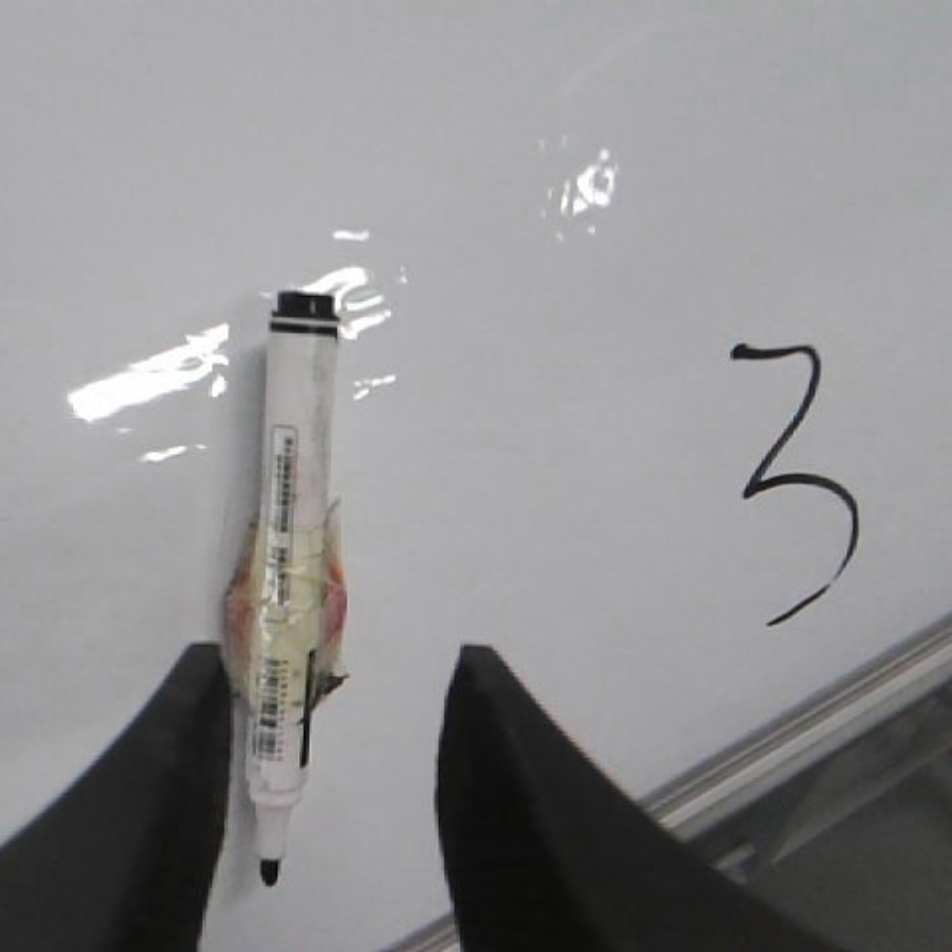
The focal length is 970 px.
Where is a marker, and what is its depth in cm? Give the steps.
Pixel: (290, 516)
Opposite edges: (271, 883), (306, 293)
Span in the image = √((306 − 271)² + (883 − 293)²) = 591 px
True span ≈ 13.7 cm
Distance = focal length × true span / span in the image = 970 × 13.7 / 591 = 22.5 cm
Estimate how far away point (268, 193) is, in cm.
22.5
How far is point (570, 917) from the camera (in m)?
0.066
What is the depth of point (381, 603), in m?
0.250
